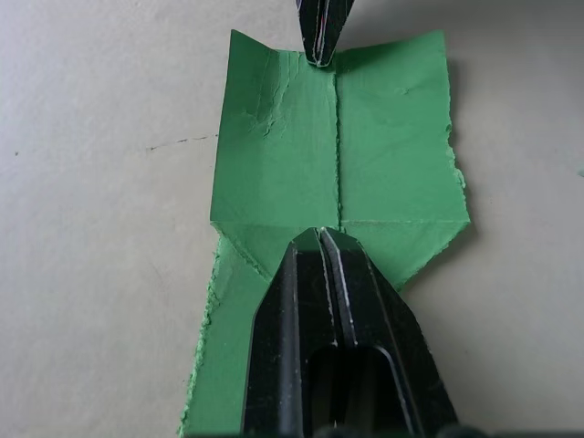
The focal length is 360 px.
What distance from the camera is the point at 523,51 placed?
0.14 metres

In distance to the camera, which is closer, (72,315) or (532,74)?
(72,315)

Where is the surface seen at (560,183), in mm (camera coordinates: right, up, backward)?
(86, 11, -113)

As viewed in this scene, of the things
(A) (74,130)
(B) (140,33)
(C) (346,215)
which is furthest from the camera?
(B) (140,33)

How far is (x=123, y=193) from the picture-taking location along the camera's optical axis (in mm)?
117

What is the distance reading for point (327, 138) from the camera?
4.78 inches

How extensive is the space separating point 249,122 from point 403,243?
65 millimetres

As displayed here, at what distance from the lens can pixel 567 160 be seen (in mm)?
117

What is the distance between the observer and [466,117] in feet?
0.41

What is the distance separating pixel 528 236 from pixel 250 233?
0.08 m

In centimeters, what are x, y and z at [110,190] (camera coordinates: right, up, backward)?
(-6.0, 0.9, -11.8)

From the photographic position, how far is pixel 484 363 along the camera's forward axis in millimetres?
91

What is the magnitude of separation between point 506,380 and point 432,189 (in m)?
0.06

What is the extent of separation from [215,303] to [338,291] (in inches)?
1.72

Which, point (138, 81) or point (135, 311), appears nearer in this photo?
point (135, 311)

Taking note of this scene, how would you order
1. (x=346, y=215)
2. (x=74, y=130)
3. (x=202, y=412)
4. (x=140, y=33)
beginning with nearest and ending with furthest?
(x=202, y=412) < (x=346, y=215) < (x=74, y=130) < (x=140, y=33)

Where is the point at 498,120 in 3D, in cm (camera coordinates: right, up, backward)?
(7.2, 3.4, -12.4)

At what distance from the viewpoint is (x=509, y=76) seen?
0.13 m

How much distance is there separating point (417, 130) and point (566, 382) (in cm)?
8.2

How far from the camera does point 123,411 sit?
0.291ft

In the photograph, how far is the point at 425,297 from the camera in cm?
9.8

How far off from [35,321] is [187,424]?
5.3cm
